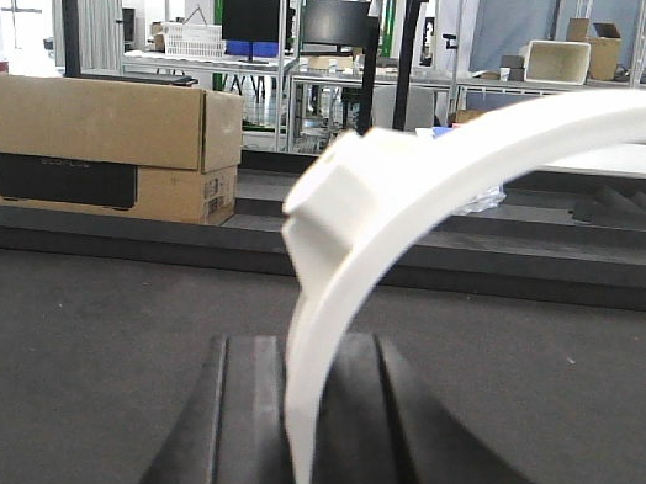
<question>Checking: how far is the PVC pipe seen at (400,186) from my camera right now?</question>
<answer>0.082 m.</answer>
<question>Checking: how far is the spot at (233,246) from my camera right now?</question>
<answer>1.000 m.</answer>
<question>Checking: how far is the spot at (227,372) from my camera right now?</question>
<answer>0.095 m.</answer>
